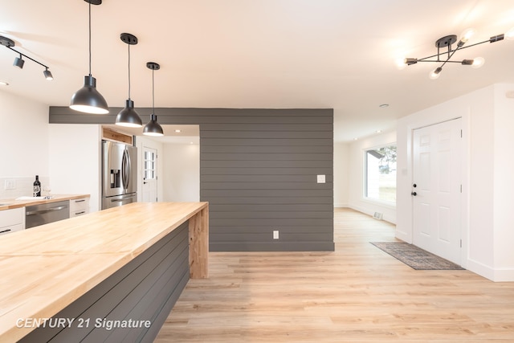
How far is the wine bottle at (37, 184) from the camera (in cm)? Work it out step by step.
Endpoints: (37, 174), (37, 196)
True size ≈ 32.6 cm
Apparent size = 196 - 174 = 22 px
Focal length ≈ 230 px
Depth = focal length * true size / apparent size = 230 * 32.6 / 22 = 340.8 cm
